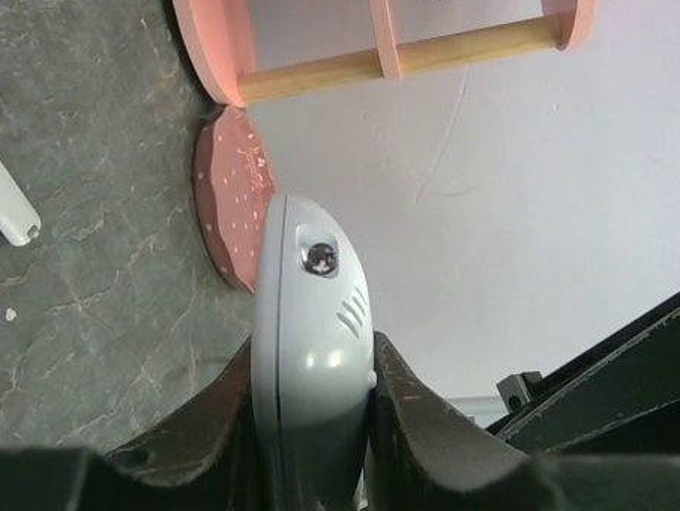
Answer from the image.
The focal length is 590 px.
From this vantage point, how far off is the surface at x=279, y=86?
Answer:
Around 60.3cm
Give me the depth of the surface at x=249, y=187.
Answer:
Around 65.8cm
Range to the surface at x=425, y=331?
Answer:
Around 82.1cm
